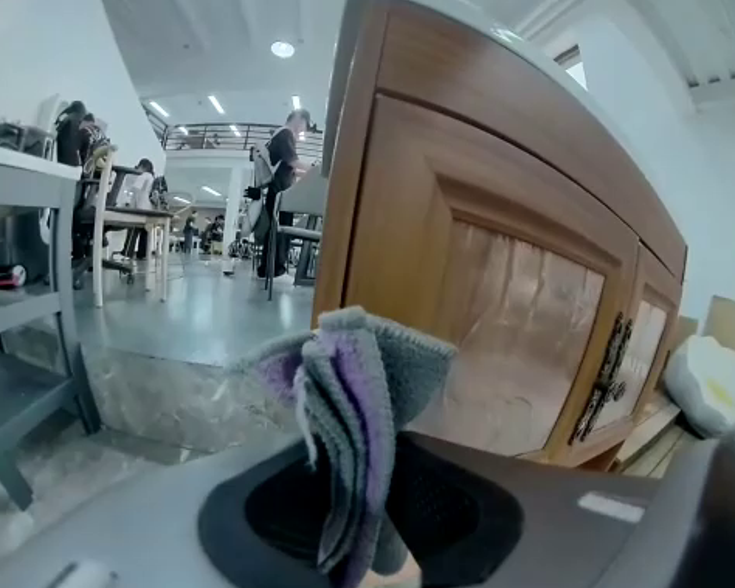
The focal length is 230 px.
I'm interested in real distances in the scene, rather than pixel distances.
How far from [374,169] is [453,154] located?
4.4 centimetres

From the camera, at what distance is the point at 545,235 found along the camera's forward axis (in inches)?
5.23

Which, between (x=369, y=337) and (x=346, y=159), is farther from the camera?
(x=346, y=159)

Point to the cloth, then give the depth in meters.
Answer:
(357,393), 0.072 meters

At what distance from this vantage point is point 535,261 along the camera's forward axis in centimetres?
13.8

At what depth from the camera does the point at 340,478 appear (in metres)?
0.072

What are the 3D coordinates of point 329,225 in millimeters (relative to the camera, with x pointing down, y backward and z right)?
(-30, -100, -16)

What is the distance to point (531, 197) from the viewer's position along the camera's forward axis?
0.123 m

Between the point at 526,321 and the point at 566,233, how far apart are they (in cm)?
6.9

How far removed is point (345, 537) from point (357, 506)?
19mm

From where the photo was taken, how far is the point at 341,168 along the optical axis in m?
0.097

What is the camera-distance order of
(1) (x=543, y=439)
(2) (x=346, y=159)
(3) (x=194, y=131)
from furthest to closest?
(3) (x=194, y=131) > (1) (x=543, y=439) > (2) (x=346, y=159)

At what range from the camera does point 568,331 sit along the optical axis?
0.516ft

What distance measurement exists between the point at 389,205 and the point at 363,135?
3.4cm

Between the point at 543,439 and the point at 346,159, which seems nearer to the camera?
the point at 346,159

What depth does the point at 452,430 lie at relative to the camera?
5.86 inches

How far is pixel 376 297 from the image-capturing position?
112mm

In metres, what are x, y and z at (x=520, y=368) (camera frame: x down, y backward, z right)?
(0.053, -0.152, 0.114)
